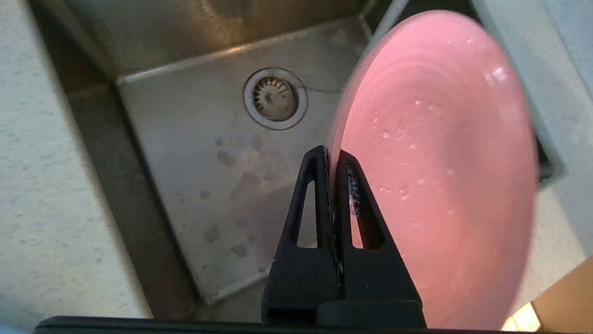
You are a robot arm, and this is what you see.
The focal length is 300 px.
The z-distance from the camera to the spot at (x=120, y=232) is 10.0 inches.
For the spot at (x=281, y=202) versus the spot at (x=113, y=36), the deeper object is the spot at (x=281, y=202).
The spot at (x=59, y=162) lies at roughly 9.5 inches from the camera.
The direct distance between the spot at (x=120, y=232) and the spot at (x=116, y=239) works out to 0.4 inches.
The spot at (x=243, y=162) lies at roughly 20.3 inches from the camera.
